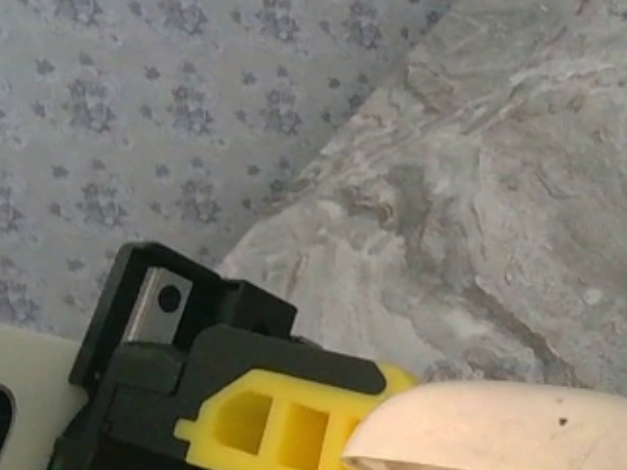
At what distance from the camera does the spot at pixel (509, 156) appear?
Around 52.4 cm

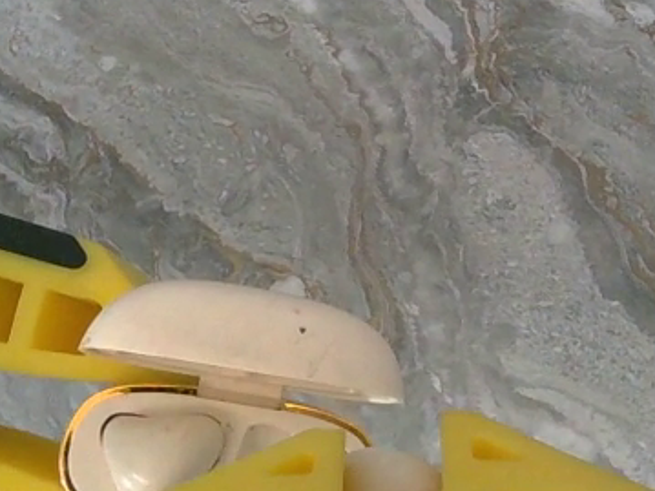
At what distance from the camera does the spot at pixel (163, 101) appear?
Around 38.6 cm

